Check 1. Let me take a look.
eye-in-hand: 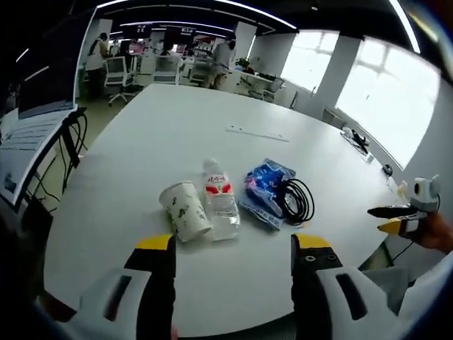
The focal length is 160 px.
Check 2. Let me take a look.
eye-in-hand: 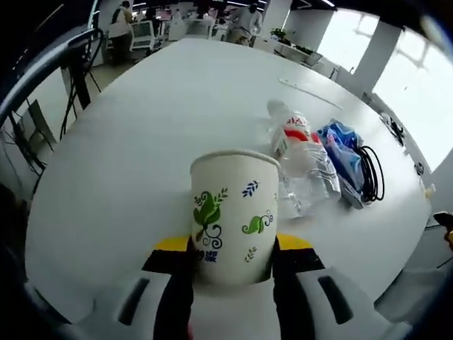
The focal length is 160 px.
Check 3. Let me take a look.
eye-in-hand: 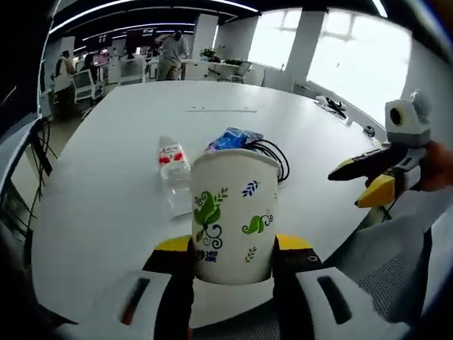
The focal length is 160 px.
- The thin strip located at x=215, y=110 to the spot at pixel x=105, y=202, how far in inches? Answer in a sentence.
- The distance is about 18.9 in.
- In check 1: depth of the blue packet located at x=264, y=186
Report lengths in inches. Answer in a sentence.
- It's about 13.3 in away.
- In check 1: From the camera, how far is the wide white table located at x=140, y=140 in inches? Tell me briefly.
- Around 15.9 in.
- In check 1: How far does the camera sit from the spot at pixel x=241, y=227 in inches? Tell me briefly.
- 11.3 in from the camera.
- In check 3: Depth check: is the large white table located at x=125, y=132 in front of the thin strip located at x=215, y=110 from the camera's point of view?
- yep
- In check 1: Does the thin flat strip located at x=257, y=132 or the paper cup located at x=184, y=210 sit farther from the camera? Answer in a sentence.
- I'd go with the thin flat strip.
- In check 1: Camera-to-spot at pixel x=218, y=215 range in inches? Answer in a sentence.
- It's 10.1 in away.
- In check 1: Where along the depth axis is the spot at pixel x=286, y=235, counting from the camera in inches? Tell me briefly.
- Somewhere near 11.5 in.
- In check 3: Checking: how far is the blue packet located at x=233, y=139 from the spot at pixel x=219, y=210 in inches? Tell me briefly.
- About 11.9 in.
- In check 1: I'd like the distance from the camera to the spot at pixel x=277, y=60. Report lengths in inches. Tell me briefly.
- 155.9 in from the camera.
